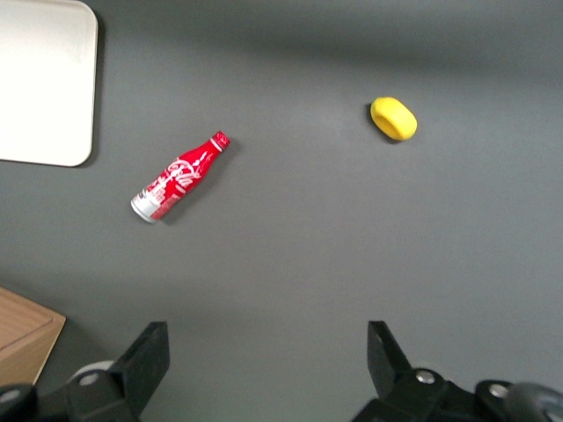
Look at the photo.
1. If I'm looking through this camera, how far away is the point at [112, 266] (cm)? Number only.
59.5
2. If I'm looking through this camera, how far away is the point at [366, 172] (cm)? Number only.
60.1
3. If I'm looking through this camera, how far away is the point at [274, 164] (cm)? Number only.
59.4
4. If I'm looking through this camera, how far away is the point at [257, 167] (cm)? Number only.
59.4
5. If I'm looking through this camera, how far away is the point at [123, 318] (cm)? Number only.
60.2
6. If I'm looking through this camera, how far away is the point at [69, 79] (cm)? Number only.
57.1
